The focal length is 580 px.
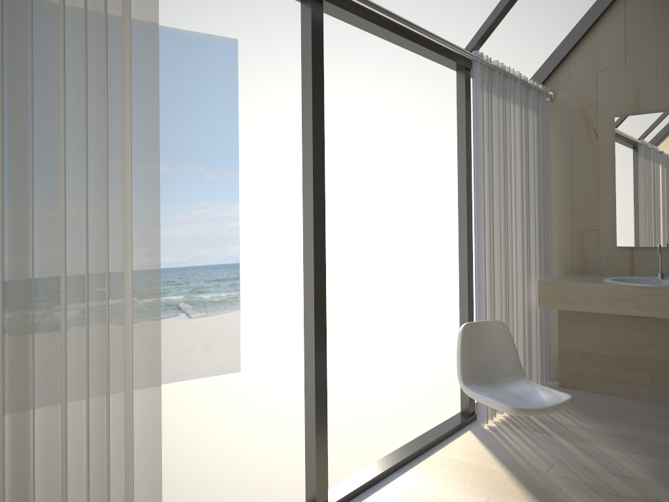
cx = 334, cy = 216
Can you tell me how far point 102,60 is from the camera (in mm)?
1436

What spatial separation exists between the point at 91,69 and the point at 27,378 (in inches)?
29.5

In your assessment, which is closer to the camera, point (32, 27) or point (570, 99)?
point (32, 27)

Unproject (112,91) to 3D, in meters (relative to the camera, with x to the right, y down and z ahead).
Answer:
(-0.58, -0.32, 1.50)

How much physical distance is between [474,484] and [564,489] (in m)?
0.38

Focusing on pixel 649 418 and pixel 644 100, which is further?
pixel 644 100

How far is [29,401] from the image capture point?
1.28m

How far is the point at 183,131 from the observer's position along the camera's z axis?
1296 cm

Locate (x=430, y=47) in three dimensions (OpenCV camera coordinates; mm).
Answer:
(497, -877, 3003)

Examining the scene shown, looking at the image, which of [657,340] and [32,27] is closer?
[32,27]

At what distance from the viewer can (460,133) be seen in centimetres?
337

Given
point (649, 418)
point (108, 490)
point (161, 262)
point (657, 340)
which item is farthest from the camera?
point (161, 262)

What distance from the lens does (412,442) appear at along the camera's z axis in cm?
294

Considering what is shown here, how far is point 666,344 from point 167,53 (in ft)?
38.3

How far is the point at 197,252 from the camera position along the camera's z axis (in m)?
13.1

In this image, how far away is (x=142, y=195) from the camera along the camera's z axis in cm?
155

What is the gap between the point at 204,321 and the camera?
43.1 ft

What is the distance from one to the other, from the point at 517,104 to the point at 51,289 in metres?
3.06

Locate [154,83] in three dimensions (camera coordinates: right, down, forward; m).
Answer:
(-0.48, -0.35, 1.55)

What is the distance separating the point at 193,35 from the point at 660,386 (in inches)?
473

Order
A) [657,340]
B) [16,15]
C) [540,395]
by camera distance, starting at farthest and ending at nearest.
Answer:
[657,340] → [540,395] → [16,15]

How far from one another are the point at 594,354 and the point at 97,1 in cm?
367

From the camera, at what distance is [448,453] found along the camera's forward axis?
2.88 meters
